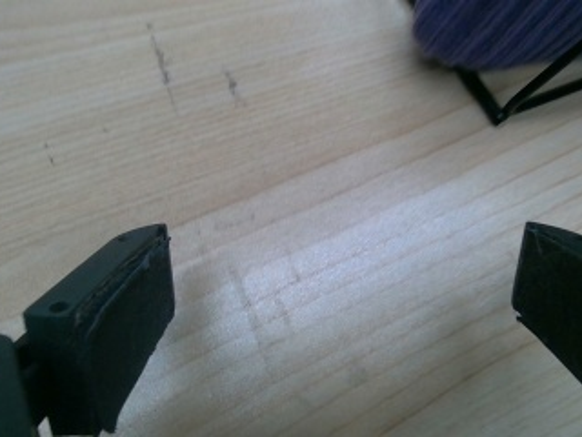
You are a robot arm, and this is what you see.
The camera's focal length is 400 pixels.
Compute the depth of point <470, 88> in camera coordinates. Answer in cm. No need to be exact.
About 14 centimetres
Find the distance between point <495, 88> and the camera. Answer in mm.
About 139 millimetres
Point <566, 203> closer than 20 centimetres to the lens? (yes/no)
Yes
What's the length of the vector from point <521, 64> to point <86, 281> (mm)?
About 144 millimetres
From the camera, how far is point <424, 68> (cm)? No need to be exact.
About 14 centimetres
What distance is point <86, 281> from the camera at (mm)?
About 67 millimetres
